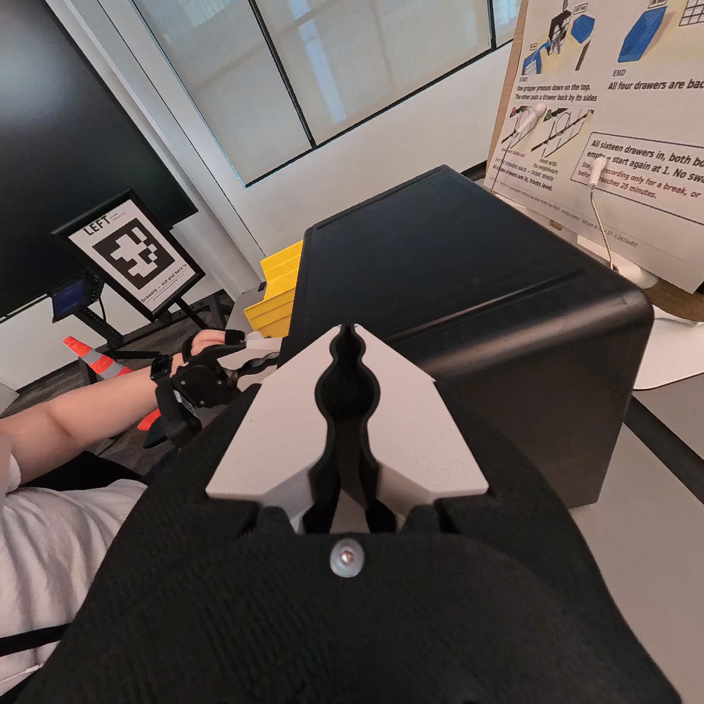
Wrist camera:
Input: please estimate depth for the printed instruction poster near (624, 125)
[cm] Digits only.
Output: 20.8
Input: please estimate depth for the framed sign near (131, 253)
[cm] Digits only.
Output: 87.8
Input: please estimate depth for the cabinet near (476, 289)
[cm] Digits only.
Output: 14.3
Input: please estimate depth for the orange cone near (97, 360)
[cm] Digits only.
Output: 171.5
Input: please estimate depth for the grey table near (647, 533)
[cm] Digits only.
Output: 21.4
Input: please estimate depth for the spot at (195, 514)
[cm] Digits only.
Output: 6.0
Input: What distance is the spot at (329, 194) from the camera at in cm? Digits only.
Output: 270.5
